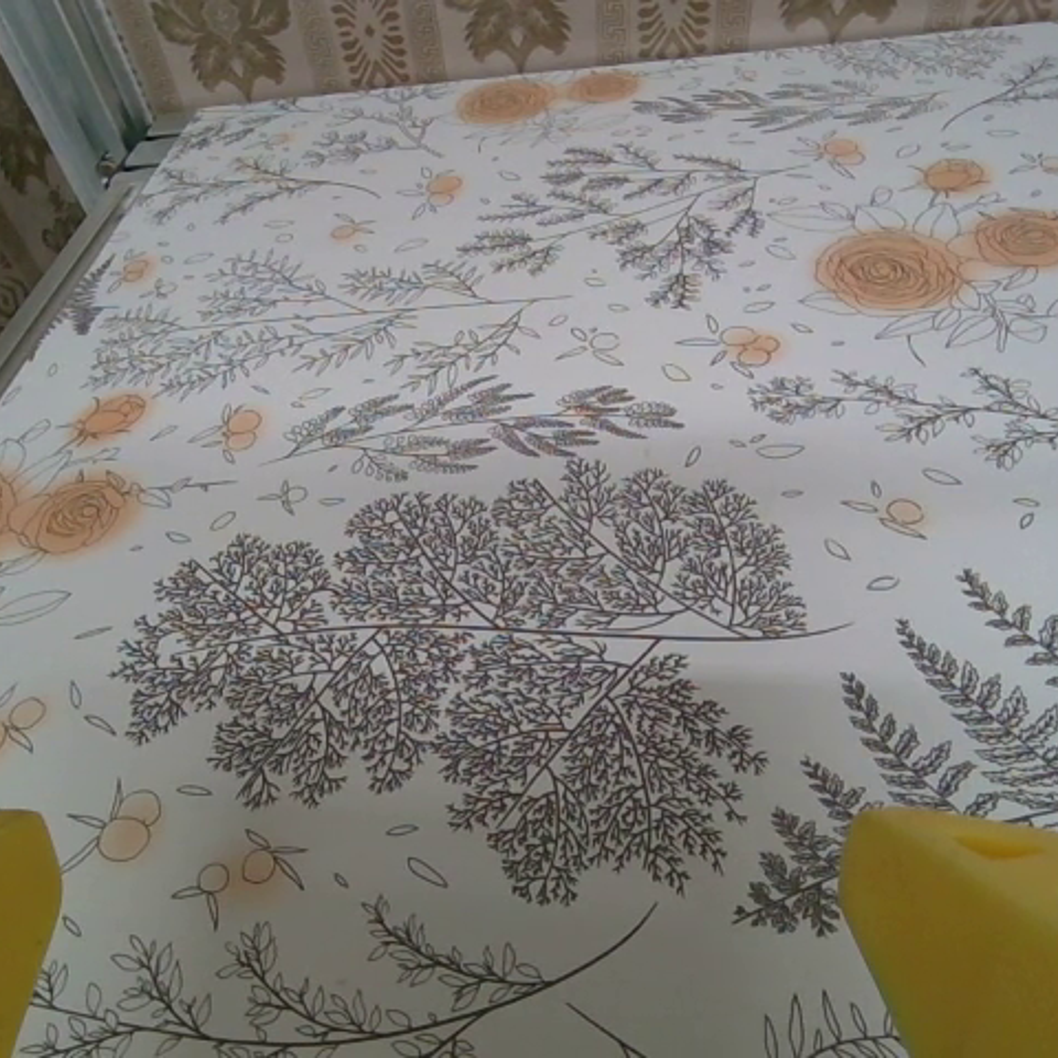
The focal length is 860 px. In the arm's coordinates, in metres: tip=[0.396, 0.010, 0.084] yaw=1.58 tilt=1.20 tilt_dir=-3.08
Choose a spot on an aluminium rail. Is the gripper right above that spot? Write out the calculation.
Aluminium rail: pixel (60, 100)
Where the gripper would land: (536, 1004)
Error right in the picture ≈ -0.206 m
Error up in the picture ≈ 0.395 m
Picture right, in the arm's axes = (cos(yaw), sin(yaw)) = (cos(1.58), sin(1.58)) = (-0.009, 1.000)
Picture up, in the arm's axes = (-sin(yaw), cos(yaw)) = (-1.000, -0.009)
Move = error right * picture right + error up * picture up = -0.206 * (-0.009, 1.000) + 0.395 * (-1.000, -0.009) = (-0.393, -0.210) m
Goal = tip + move = (0.396, 0.010) + (-0.393, -0.210) = (0.003, -0.200) m
Distance to move = sqrt((-0.393)^2 + (-0.210)^2) = 0.446 m
Lined up (within 0.02 m)? 0.446 >= 0.02, so no
